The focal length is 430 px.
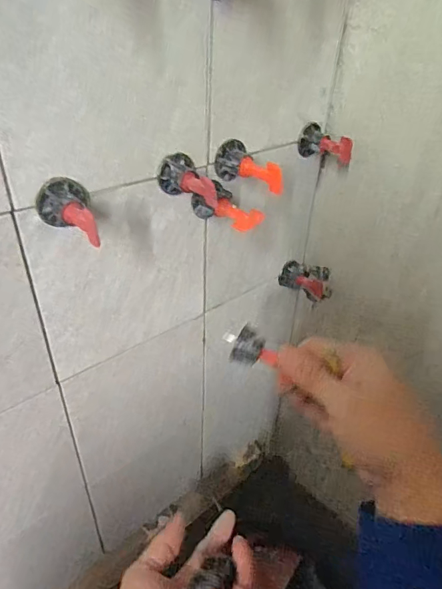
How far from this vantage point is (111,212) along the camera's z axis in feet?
1.00

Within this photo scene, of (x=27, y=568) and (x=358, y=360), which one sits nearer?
(x=358, y=360)

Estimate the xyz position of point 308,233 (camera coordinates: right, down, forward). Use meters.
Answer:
(0.100, -0.070, 0.489)

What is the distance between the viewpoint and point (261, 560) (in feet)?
2.38

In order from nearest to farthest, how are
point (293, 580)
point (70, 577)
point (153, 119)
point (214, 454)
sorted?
point (153, 119) → point (70, 577) → point (214, 454) → point (293, 580)

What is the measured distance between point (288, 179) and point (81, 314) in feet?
0.77

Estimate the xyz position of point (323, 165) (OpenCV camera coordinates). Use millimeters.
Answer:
(107, -134, 444)

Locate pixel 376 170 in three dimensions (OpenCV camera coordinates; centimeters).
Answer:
(14.8, -11.8, 40.5)

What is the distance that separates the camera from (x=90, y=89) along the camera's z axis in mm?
256

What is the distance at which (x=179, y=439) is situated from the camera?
1.661 feet

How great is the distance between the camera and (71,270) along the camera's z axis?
1.001 feet

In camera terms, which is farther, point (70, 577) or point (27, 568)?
point (70, 577)

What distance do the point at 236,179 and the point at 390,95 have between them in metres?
0.15

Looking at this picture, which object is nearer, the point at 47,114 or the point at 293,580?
the point at 47,114

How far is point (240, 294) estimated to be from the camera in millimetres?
454

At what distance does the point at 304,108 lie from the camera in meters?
0.39

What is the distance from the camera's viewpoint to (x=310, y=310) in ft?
1.73

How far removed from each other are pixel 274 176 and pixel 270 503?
663 millimetres

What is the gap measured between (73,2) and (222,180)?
16.4cm

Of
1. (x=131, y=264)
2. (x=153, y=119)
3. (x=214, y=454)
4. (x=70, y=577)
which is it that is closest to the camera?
(x=153, y=119)

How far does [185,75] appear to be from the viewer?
0.29 m

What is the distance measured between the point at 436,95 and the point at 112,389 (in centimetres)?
37.1

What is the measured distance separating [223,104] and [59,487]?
1.220ft
